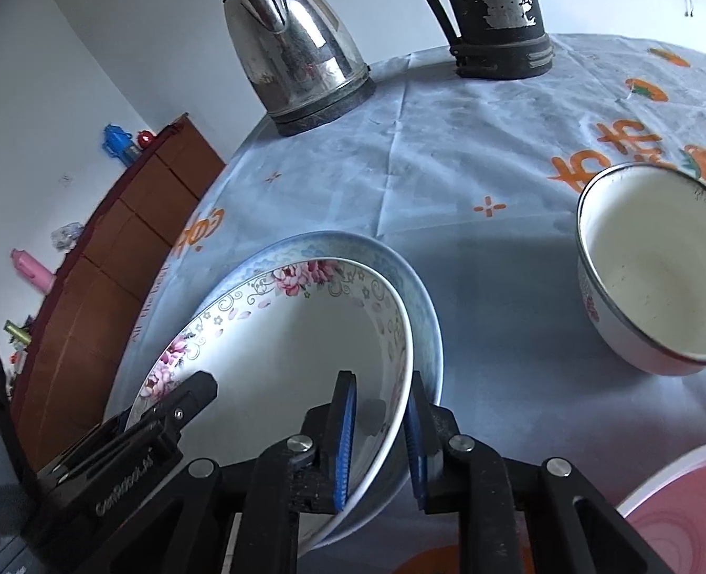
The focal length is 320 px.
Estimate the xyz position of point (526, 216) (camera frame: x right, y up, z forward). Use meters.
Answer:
(0.106, 0.044, 0.176)

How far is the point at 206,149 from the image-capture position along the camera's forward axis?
2.032 meters

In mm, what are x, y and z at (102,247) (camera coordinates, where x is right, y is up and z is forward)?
(-1367, 224, 1352)

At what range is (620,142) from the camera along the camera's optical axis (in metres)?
0.172

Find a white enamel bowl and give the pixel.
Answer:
(670, 272)

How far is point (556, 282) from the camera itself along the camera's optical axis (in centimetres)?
14.5

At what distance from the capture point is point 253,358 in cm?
17.7

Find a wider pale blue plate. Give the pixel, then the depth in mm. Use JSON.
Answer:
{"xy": [423, 314], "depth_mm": 134}

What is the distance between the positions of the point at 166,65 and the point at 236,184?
2.042m

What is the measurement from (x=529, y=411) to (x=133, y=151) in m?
2.494

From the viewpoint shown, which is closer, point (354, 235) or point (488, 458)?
point (488, 458)

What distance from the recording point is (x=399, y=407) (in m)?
0.091

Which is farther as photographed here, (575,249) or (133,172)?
(133,172)

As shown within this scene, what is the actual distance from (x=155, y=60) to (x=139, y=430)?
240.8cm

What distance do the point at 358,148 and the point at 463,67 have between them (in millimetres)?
187

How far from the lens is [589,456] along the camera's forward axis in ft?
0.311

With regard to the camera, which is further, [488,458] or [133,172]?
[133,172]

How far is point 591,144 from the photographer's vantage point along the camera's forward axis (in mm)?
183

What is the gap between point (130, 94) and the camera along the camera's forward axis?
1.672 m
